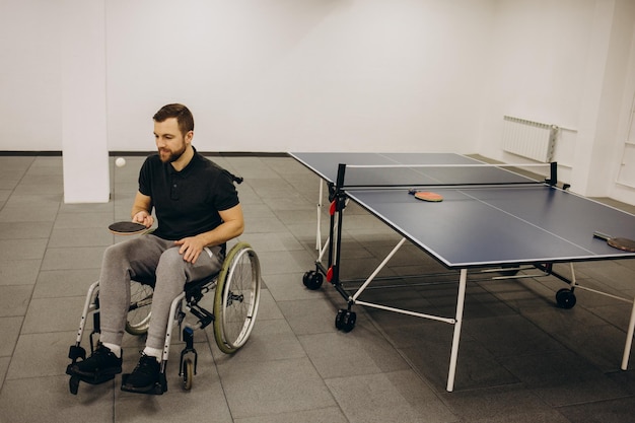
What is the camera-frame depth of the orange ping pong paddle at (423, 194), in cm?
344.9
